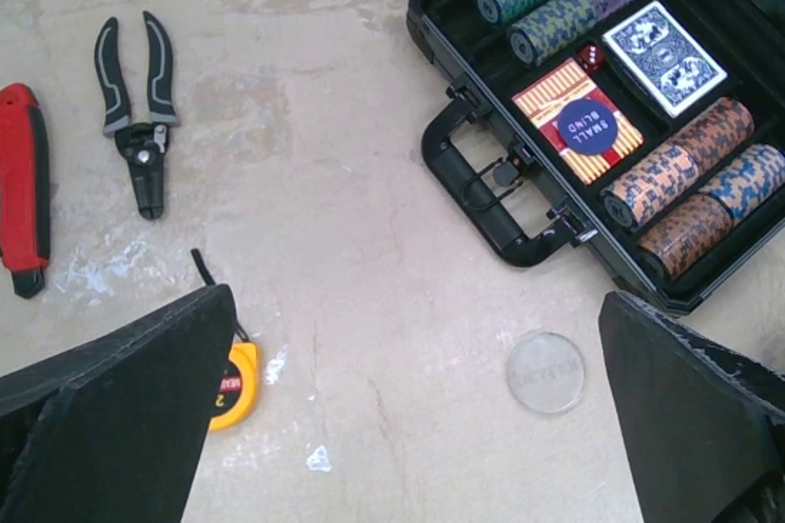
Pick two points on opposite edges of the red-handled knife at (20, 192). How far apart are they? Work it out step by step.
Physical size ≈ 16.0 cm
Endpoints: (8, 85), (33, 295)
Apparent size = √((33 - 8)² + (295 - 85)²) = 211 px
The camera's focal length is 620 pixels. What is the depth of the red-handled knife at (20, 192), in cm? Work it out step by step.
Distance = focal length × physical size / apparent size = 620 × 16.0 / 211 = 47.0 cm
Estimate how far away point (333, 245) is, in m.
0.471
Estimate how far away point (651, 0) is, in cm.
53.7
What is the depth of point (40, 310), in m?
0.437
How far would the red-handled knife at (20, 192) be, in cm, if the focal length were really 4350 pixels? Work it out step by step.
Distance = focal length × physical size / apparent size = 4350 × 16.0 / 211 = 329.9 cm
